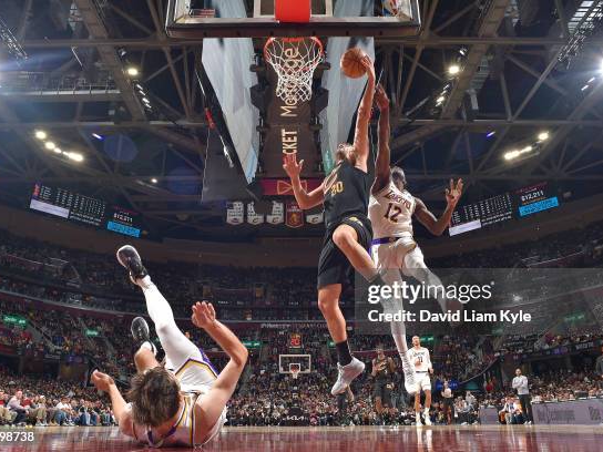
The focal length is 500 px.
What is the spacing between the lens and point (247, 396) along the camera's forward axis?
2562 centimetres

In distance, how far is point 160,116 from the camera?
18450 millimetres

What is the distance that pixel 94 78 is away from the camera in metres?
16.1

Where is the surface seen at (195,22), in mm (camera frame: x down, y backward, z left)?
(-1983, -4812, 1033)

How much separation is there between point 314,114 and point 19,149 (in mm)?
16438

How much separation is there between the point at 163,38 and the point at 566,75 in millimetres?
13799

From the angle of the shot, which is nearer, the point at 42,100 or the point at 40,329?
the point at 42,100

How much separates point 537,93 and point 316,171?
33.2 feet

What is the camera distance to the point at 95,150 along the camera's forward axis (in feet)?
67.9

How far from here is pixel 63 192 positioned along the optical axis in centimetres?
2391

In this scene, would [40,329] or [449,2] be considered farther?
[40,329]

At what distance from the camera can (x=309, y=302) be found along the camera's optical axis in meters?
32.4

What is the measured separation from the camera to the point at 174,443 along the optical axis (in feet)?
9.52

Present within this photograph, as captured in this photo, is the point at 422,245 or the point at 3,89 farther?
the point at 422,245

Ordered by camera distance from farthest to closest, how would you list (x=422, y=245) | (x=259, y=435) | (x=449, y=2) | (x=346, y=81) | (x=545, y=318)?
(x=422, y=245) → (x=545, y=318) → (x=449, y=2) → (x=346, y=81) → (x=259, y=435)

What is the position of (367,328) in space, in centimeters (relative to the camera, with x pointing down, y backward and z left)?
(607, -2938, -390)

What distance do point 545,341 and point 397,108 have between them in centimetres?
1341

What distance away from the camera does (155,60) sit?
18.0 meters

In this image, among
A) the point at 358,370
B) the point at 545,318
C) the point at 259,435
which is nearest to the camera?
the point at 358,370

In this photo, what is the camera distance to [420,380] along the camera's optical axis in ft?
27.0

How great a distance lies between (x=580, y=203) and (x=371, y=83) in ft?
88.4

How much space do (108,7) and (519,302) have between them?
21797mm

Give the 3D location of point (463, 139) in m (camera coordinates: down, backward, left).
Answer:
(-3.86, -22.09, -7.20)
